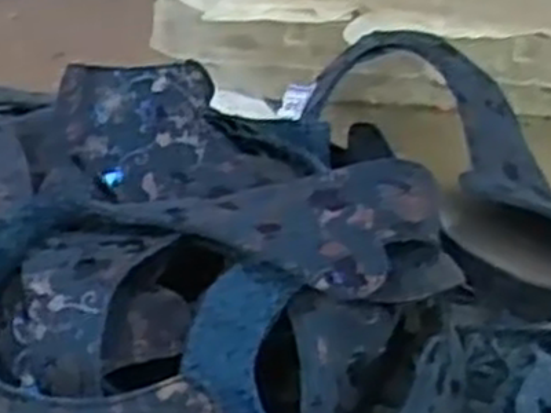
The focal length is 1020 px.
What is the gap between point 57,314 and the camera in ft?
1.29

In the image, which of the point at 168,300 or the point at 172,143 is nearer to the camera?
the point at 168,300

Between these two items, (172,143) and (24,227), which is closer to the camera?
(24,227)

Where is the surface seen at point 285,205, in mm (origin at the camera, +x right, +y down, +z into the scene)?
(4, 0, 436)

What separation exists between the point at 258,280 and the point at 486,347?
0.13 m

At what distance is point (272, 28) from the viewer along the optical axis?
2.368 feet

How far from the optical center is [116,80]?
1.609 ft

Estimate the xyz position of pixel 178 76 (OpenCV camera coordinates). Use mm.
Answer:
(-46, -62, 487)

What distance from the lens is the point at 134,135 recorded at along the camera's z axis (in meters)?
0.48

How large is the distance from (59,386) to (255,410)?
2.95 inches

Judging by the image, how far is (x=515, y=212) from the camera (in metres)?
0.64

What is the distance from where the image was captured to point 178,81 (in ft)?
1.60

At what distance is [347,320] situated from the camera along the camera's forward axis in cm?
44.0

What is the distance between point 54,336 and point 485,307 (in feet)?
0.84

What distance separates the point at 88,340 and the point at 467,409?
19.0 centimetres

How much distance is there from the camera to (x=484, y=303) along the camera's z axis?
55.4 cm

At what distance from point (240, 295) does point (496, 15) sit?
1.284ft

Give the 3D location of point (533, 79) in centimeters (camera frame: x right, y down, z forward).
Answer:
(18.8, -9.2, 74.4)

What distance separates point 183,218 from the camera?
0.43 meters

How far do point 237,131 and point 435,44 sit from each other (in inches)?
8.26
